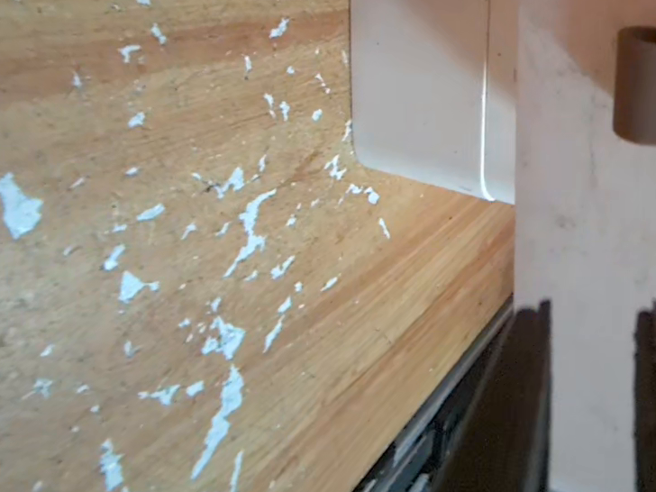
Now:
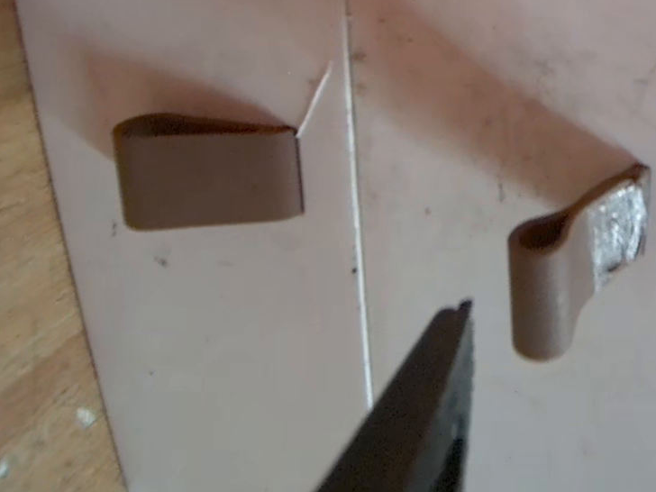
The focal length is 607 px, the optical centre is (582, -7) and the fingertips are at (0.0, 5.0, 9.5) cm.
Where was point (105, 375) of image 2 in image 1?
[354, 38]
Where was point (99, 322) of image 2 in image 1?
[357, 5]
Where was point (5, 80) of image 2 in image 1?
out of view
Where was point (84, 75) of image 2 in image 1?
out of view
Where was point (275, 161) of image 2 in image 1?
out of view
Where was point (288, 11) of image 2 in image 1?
out of view
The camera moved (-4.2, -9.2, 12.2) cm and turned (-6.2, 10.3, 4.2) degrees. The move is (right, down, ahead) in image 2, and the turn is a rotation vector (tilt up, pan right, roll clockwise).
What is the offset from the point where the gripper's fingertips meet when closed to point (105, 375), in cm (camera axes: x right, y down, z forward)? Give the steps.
Match in image 1: (354, 38)
Lens distortion: small
Corrected for the turn = (354, 38) rotated by (6.2, -10.3, -4.2) degrees = (222, -5)
Disparity in y = -5 - 375 = -380 px
Pixels from centre = -5 - (-7) = 2 px
Depth = (focal length * move down - pixels from centre * move ahead) / disparity = (607 * (-9.2) - 2 * 12.2) / (-380) = (-5584.4 - 24.4) / (-380) = -5608.8 / (-380) = 14.8 cm
Right of the camera ≈ -11.7 cm
Down from the camera ≈ 8.8 cm
Offset = (right, down, depth) - fingertips = (-11.7, 8.8, 14.8) - (0.0, 5.0, 9.5) = (-11.7, 3.8, 5.3) cm
Is that point where the fingertips would close? no
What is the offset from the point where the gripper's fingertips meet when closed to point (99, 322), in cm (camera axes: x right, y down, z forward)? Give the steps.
Match in image 1: (357, 5)
Lens distortion: small
Corrected for the turn = (357, 5) rotated by (6.2, -10.3, -4.2) degrees = (221, -41)
Disparity in y = -41 - 322 = -363 px
Pixels from centre = -41 - (-7) = -34 px
Depth = (focal length * move down - pixels from centre * move ahead) / disparity = (607 * (-9.2) - (-34) * 12.2) / (-363) = (-5584.4 - (-414.8)) / (-363) = -5169.6 / (-363) = 14.2 cm
Right of the camera ≈ -11.4 cm
Down from the camera ≈ 7.2 cm
Offset = (right, down, depth) - fingertips = (-11.4, 7.2, 14.2) - (0.0, 5.0, 9.5) = (-11.4, 2.2, 4.7) cm
Is that point where the fingertips would close? no
